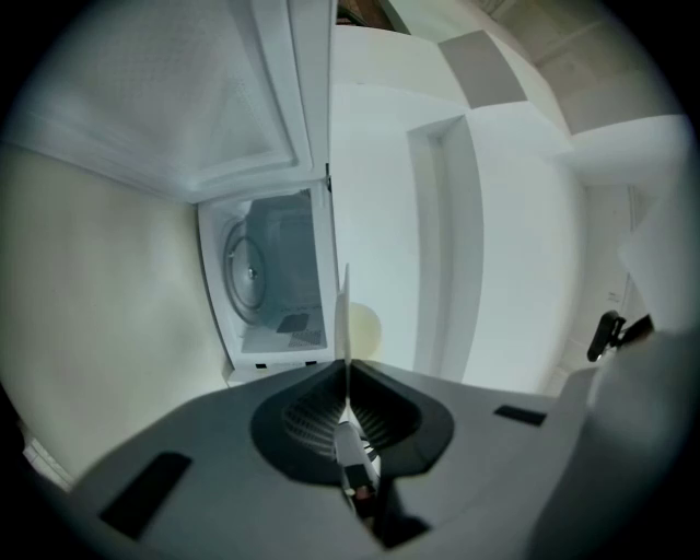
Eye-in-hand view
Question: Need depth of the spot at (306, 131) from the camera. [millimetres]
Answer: Maybe 126mm.

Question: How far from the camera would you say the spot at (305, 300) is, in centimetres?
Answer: Approximately 48.7cm.

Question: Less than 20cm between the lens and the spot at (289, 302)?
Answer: no

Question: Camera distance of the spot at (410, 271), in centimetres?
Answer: The camera is 57.8cm from the spot at (410, 271).

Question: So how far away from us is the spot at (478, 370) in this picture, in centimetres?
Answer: Close to 53.6cm.

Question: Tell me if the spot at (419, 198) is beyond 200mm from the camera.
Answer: yes

